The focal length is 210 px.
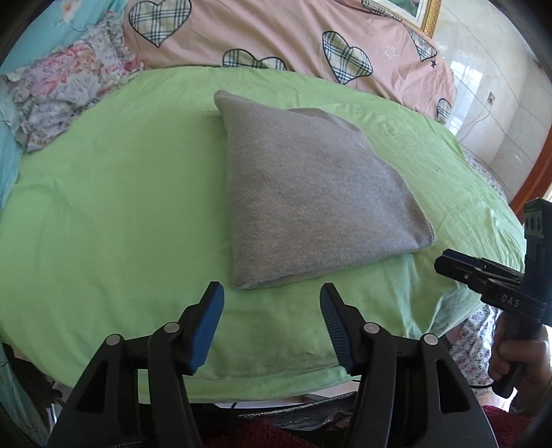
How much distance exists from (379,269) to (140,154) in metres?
0.314

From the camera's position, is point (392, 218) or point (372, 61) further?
point (372, 61)

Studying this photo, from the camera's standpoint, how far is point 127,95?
0.324m

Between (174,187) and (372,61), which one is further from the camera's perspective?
(372,61)

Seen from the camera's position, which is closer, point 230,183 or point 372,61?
point 230,183

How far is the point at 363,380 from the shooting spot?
4.8cm

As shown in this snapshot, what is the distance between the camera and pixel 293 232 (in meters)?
0.155

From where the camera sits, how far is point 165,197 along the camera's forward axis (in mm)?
195

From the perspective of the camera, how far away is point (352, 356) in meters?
0.062

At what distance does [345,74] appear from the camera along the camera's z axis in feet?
1.763

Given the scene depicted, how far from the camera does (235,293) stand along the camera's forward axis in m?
0.145

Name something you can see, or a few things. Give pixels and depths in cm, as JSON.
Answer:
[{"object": "grey sweater", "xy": [310, 203], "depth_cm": 17.2}, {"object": "green bed sheet", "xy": [114, 214], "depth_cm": 17.1}]

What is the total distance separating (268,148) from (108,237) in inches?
6.94

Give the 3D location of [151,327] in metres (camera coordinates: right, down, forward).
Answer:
(-0.087, 0.070, 0.121)

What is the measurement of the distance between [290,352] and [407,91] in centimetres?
95.1

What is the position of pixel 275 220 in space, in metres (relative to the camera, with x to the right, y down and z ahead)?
(0.001, -0.007, 0.155)

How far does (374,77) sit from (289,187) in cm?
70.5

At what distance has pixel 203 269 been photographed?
15.5cm
